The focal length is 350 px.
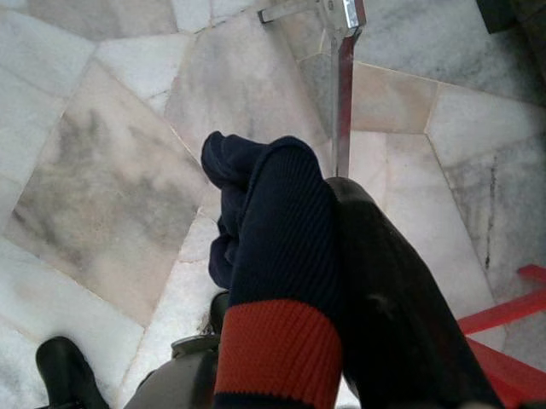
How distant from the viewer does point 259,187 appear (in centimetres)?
7.4

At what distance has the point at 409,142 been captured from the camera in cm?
70.2

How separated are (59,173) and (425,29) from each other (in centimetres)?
79.7

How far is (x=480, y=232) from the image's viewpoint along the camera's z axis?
69.5 centimetres

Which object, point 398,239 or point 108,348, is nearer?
point 398,239

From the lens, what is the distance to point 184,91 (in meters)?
0.675

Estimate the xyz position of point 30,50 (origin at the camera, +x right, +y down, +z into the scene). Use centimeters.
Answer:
(-48.0, -29.3, 66.9)

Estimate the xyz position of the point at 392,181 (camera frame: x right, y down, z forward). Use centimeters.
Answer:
(23.8, -3.8, 69.2)

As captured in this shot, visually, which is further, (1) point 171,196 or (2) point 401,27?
(2) point 401,27

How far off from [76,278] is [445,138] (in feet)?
2.532

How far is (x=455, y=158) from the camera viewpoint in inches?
27.81

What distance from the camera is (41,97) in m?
0.659

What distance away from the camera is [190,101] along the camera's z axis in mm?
673

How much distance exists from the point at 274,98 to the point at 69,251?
485 mm

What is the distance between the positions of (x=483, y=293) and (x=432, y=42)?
0.530 m

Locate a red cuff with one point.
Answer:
[278, 349]

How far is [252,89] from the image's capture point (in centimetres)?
68.2

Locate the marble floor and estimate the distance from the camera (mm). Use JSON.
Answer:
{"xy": [103, 179], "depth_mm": 648}

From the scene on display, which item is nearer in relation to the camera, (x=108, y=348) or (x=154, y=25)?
(x=108, y=348)
